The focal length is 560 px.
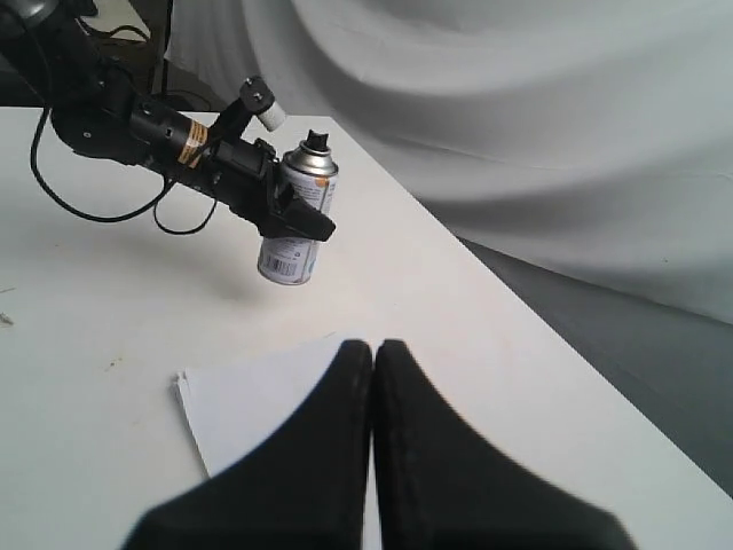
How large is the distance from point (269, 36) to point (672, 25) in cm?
120.9

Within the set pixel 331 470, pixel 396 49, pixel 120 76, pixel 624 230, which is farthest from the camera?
pixel 396 49

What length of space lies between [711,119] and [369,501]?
71.3 cm

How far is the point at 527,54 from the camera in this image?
103.7 cm

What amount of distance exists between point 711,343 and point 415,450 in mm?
969

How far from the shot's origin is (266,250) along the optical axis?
0.583m

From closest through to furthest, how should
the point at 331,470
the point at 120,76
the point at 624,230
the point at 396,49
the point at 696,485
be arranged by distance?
the point at 331,470
the point at 120,76
the point at 696,485
the point at 624,230
the point at 396,49

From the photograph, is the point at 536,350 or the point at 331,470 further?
the point at 536,350

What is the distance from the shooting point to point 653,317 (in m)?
0.946

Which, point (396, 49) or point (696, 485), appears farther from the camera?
point (396, 49)

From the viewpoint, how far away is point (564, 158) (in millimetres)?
1013

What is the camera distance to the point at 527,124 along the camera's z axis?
1.059 metres

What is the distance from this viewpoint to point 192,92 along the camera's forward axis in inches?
89.65

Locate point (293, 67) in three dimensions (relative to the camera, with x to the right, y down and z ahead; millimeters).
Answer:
(-209, -539, 1652)

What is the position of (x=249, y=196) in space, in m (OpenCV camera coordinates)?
(-0.110, -0.052, 0.534)

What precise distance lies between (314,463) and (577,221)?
3.386ft

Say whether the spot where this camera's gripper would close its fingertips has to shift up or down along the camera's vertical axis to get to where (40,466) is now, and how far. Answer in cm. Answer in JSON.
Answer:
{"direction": "down", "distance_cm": 13.6}

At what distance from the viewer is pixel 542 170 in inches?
41.51

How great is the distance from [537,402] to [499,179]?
0.575 meters

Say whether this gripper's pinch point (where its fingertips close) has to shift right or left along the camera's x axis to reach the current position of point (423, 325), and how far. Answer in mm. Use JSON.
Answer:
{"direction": "right", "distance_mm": 72}

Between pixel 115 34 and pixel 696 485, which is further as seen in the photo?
pixel 115 34

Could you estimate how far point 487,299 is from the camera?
805 millimetres

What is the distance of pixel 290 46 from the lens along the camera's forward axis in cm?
164.3

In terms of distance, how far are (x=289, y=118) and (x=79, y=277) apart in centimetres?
59.4

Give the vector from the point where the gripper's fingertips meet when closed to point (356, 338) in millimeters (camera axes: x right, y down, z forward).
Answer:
(-12, 69, 546)

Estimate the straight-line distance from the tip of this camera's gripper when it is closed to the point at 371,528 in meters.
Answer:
0.416

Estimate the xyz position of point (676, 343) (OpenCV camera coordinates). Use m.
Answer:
(0.503, 0.148, 0.923)
